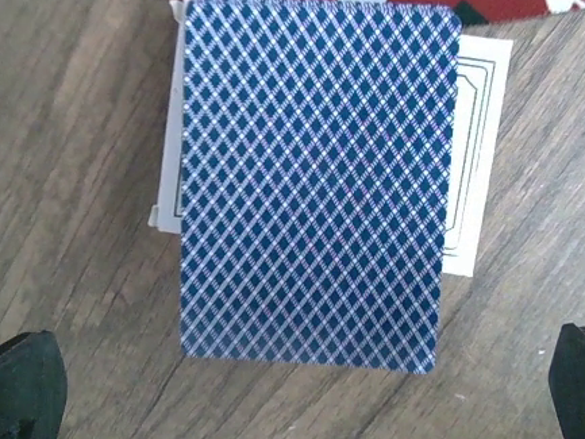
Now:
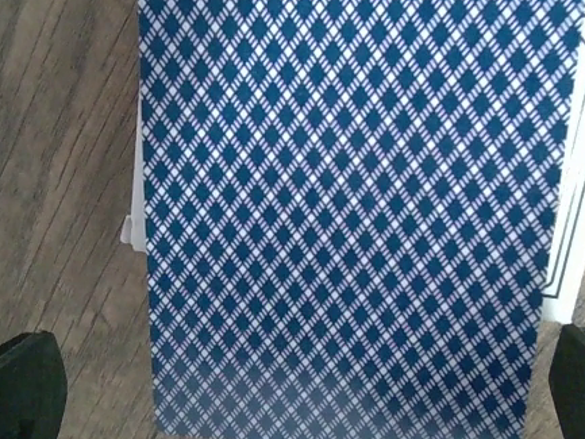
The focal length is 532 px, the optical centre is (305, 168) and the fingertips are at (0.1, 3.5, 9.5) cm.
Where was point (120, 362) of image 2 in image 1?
[134, 334]
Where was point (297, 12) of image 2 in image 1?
[287, 59]
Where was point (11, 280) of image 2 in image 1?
[46, 268]
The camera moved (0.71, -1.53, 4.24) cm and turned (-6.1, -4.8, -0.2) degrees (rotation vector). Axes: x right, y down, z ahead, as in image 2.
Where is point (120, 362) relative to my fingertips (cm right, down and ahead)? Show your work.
Match in image 1: (134, 334)
Lens distortion: small
With the camera's turn undone = (134, 334) rotated by (6.1, 4.8, 0.2) degrees = (185, 270)
Parallax in y = 270 - 362 = -92 px
Pixels from centre = 270 - 168 = 102 px
Depth = (focal length * move down - pixels from centre * move ahead) / parallax = (532 * (-1.53) - 102 * 4.24) / (-92) = (-813.96 - 432.48) / (-92) = -1246.44 / (-92) = 13.5 cm
Right of the camera = (x - centre x) * depth / focal length = (120 - 305) * 13.5 / 532 = -4.7 cm
Down from the camera = (y - centre y) * depth / focal length = (362 - 168) * 13.5 / 532 = 4.9 cm
From the fingertips = (right, down, depth) - fingertips = (-4.7, 4.9, 13.5) - (0.1, 3.5, 9.5) = (-4.8, 1.4, 4.0) cm
Between the fingers? no
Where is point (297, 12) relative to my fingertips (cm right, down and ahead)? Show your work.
Match in image 1: (287, 59)
Lens distortion: small
With the camera's turn undone = (287, 59) rotated by (6.1, 4.8, 0.2) degrees = (332, -2)
Parallax in x = 332 - 297 = 35 px
Pixels from centre = 332 - 305 = 27 px
Depth = (focal length * move right - pixels from centre * move ahead) / parallax = (532 * 0.71 - 27 * 4.24) / 35 = (377.72 - 114.48) / 35 = 263.24 / 35 = 7.5 cm
Right of the camera = (x - centre x) * depth / focal length = (297 - 305) * 7.5 / 532 = -0.1 cm
Down from the camera = (y - centre y) * depth / focal length = (12 - 168) * 7.5 / 532 = -2.2 cm
From the fingertips = (right, down, depth) - fingertips = (-0.1, -2.2, 7.5) - (0.1, 3.5, 9.5) = (-0.2, -5.7, -2.0) cm
Between the fingers? no
